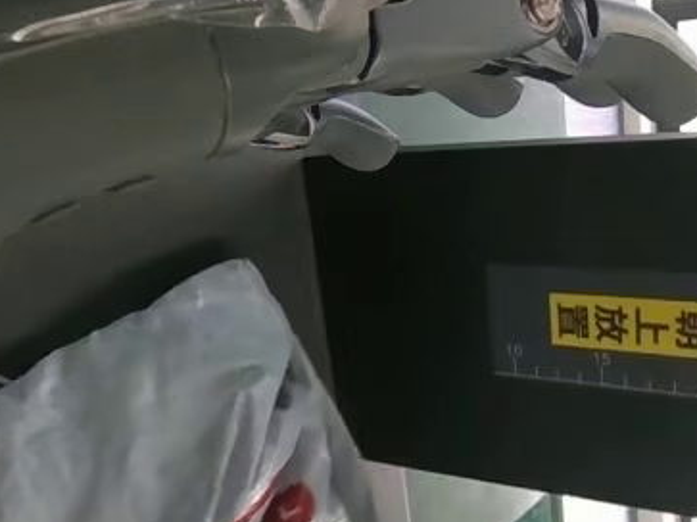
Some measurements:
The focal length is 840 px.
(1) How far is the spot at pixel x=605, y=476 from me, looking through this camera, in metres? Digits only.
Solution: 0.320
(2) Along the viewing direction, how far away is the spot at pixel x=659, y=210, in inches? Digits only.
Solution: 11.2
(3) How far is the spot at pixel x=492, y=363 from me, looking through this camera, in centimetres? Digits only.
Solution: 34.4
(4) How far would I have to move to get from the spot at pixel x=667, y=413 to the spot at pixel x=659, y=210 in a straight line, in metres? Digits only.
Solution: 0.078
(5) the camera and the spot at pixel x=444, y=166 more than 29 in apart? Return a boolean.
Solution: false
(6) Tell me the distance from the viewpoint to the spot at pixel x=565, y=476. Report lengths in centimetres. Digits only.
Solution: 33.2
